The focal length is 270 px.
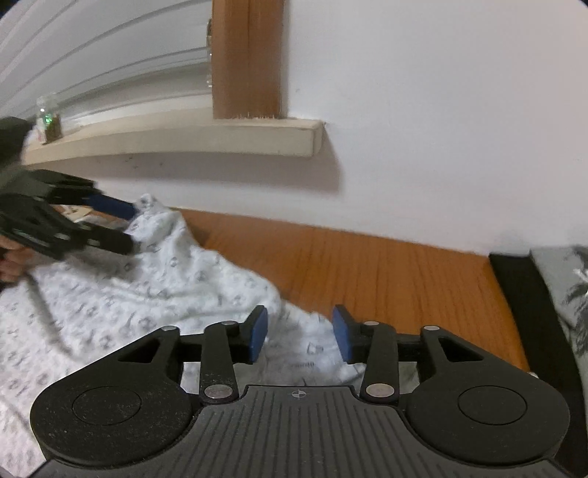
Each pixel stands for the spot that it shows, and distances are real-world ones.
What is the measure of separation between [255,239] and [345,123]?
0.465ft

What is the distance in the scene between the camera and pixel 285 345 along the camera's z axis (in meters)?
0.127

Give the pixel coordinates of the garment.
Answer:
(147, 294)

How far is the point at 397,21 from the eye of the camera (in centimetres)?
16.6

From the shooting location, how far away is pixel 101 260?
20.0cm

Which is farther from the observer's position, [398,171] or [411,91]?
[398,171]

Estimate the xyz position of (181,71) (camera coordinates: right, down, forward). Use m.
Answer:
(-0.167, -0.242, 0.299)

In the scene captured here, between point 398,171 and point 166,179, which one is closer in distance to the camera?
point 398,171

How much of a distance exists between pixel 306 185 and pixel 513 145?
222 millimetres

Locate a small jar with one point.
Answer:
(50, 121)

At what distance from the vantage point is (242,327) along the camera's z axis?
9.7cm

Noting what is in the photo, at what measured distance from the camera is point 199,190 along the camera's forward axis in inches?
12.07

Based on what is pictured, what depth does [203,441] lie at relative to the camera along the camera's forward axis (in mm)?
40

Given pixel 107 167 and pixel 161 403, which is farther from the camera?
pixel 107 167

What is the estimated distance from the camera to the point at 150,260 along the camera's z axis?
20.5 centimetres

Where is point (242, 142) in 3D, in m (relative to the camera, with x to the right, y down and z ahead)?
(-0.052, -0.090, 0.225)

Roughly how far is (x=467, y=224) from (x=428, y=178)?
7.0 cm

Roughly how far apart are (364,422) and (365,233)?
0.254 m

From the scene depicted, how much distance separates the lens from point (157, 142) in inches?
9.43
